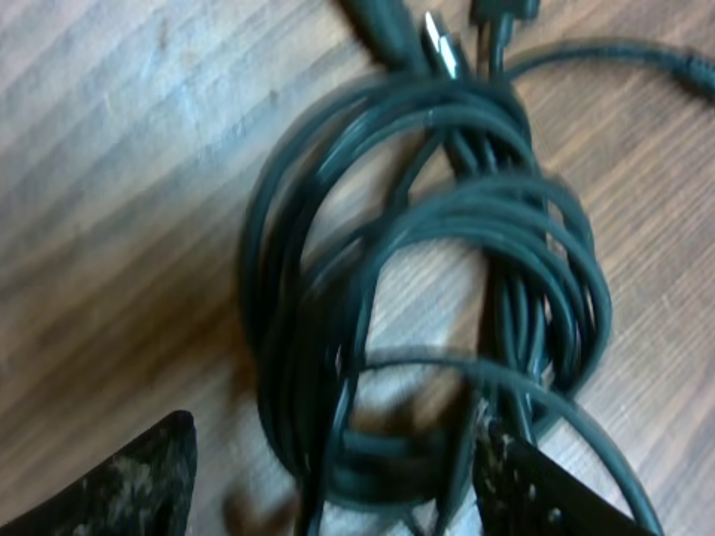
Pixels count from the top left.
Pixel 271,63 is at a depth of 11 centimeters.
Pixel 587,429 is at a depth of 15 centimeters.
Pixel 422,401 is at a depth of 14 centimeters.
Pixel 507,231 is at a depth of 12 centimeters.
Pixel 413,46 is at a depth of 12 centimeters.
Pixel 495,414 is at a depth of 14 centimeters.
